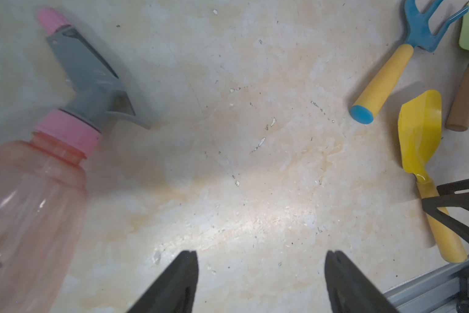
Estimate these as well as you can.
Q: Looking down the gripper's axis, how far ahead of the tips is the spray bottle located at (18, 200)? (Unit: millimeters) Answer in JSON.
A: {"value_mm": 21}
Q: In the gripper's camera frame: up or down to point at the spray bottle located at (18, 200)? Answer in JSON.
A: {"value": "up"}
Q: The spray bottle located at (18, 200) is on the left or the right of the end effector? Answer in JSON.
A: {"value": "left"}
